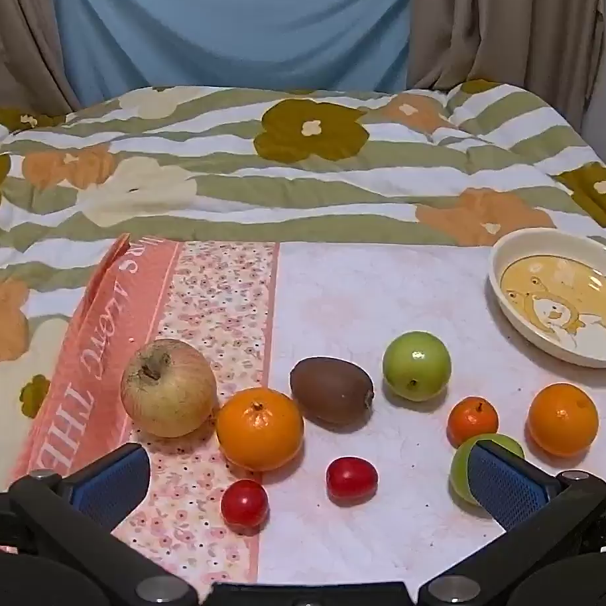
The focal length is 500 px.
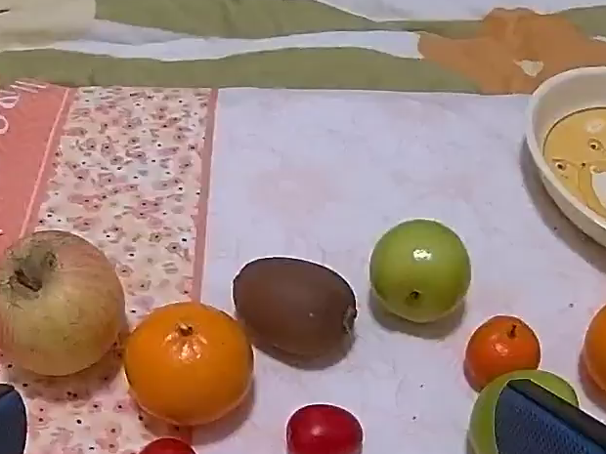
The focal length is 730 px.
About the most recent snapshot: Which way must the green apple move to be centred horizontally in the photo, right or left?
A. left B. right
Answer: A
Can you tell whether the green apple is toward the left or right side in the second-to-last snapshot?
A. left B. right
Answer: B
